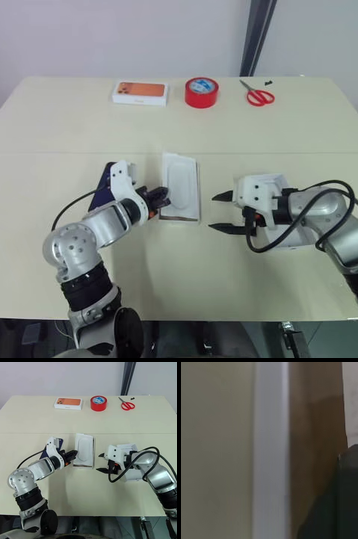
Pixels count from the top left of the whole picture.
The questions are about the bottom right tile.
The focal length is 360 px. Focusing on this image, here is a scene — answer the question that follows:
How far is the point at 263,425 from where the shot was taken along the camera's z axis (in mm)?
131

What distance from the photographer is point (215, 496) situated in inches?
4.87

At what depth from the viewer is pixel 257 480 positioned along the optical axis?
5.09 inches

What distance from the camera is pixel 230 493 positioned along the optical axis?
0.415 ft

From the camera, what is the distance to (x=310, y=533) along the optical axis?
0.215 ft

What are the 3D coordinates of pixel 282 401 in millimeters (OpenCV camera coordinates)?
(5, -18, 128)

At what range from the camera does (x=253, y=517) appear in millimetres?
128

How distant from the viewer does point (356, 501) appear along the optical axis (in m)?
0.07

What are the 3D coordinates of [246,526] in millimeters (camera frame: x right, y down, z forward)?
(-7, 26, 127)

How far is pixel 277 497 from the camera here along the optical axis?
0.12 metres

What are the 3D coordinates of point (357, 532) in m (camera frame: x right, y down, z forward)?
(0.015, 0.014, 0.061)

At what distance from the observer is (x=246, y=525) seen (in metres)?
0.13
